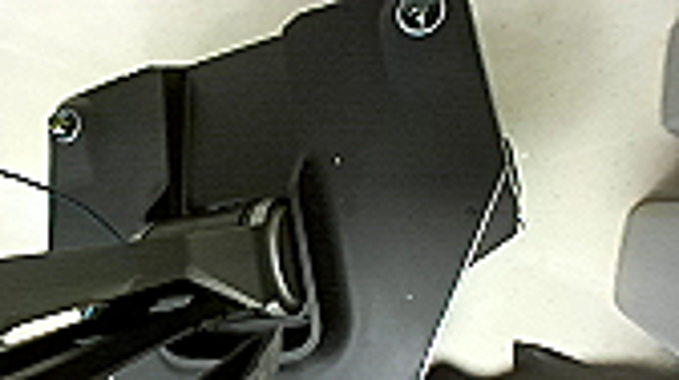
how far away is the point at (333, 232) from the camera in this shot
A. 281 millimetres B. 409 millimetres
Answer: B
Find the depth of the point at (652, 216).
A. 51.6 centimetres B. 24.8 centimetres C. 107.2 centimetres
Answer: A
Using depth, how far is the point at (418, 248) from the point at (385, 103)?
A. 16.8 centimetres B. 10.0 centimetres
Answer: A
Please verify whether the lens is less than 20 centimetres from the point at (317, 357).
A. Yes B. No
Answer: B
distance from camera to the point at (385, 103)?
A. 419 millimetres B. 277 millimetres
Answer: A
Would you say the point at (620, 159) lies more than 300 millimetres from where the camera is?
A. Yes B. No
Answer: A
